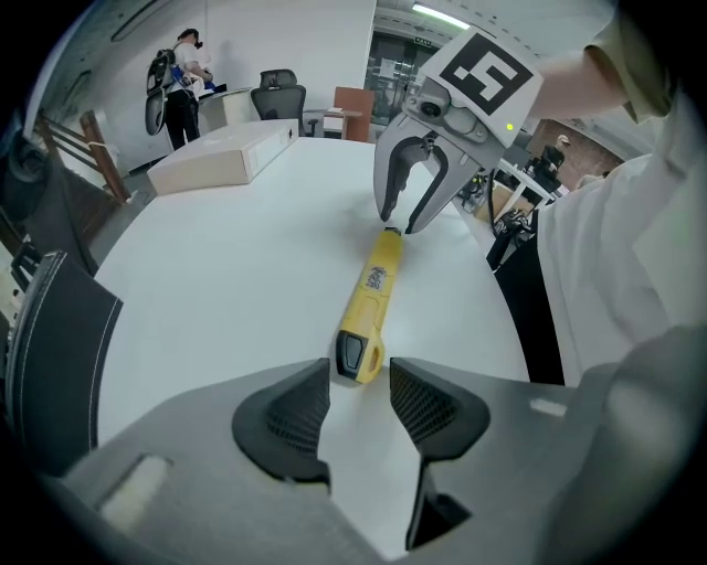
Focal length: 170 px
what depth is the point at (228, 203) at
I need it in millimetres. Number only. 191
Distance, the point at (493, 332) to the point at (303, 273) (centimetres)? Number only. 19.4
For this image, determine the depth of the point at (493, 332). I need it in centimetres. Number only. 13.4
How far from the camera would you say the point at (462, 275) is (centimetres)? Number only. 17.1
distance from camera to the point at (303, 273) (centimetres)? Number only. 14.5
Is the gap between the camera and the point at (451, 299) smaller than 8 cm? Nope
